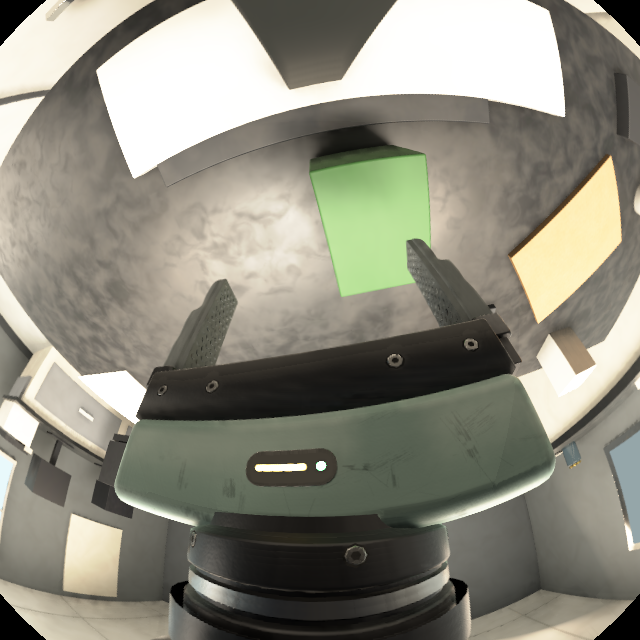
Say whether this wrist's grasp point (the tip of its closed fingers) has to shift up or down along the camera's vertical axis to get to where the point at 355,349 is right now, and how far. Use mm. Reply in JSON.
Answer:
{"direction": "down", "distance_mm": 37}

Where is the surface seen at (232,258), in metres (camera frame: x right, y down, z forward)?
(-0.112, -0.078, 0.304)

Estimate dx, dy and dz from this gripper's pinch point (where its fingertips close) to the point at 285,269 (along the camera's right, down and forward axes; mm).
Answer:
(-42, -36, 169)

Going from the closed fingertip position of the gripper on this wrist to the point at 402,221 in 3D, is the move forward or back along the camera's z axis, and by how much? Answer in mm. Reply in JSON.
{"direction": "forward", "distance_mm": 38}

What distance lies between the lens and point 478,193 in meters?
0.245

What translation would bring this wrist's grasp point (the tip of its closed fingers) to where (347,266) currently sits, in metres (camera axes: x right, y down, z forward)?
(0.026, -0.017, 0.067)

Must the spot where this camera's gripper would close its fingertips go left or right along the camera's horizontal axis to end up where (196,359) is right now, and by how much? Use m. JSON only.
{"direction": "left", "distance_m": 0.054}

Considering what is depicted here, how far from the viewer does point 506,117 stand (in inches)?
6.74

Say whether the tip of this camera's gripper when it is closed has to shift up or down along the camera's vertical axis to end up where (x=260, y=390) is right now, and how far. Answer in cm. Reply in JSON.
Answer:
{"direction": "down", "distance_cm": 4.7}

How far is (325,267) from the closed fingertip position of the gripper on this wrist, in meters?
0.174

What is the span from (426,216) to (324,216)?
0.276 ft

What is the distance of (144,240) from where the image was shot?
0.273 meters

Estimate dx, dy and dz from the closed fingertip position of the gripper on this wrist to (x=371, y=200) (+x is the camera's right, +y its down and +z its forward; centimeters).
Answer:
(4.2, -6.2, 2.7)

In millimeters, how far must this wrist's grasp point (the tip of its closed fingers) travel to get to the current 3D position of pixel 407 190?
101

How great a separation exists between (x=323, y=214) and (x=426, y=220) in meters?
0.086

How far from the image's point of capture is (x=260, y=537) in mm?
29

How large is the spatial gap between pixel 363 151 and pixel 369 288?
132 millimetres

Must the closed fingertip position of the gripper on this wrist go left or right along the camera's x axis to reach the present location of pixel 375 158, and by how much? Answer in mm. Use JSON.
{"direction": "right", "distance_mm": 43}

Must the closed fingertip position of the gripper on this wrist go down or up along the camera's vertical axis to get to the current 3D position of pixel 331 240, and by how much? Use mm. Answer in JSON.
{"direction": "up", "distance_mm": 36}

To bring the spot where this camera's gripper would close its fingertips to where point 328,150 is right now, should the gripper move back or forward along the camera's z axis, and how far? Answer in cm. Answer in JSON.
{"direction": "forward", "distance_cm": 7.1}
